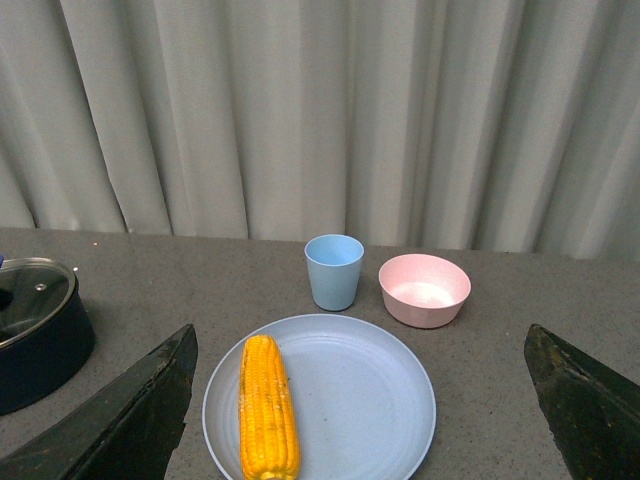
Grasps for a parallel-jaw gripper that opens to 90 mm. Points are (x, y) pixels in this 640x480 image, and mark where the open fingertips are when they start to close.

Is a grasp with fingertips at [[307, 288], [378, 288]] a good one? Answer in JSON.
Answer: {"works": false, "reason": "slips"}

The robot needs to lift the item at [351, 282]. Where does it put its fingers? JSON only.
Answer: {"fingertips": [[300, 278], [367, 280]]}

